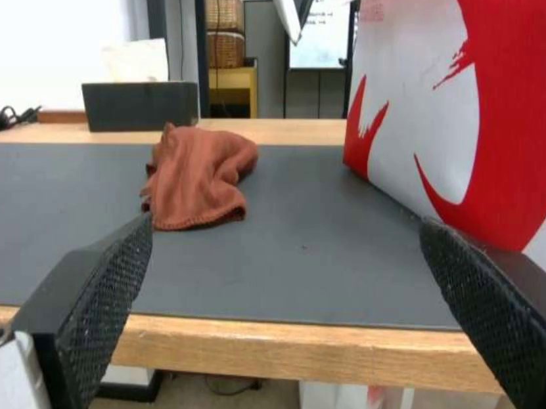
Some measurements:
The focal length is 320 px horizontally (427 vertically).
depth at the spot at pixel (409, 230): 0.29 m
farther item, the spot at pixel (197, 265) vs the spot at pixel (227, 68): the spot at pixel (227, 68)
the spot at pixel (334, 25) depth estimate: 2.30 m
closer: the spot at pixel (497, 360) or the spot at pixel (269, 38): the spot at pixel (497, 360)
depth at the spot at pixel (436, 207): 0.29 m
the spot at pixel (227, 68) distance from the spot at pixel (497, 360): 2.41 m
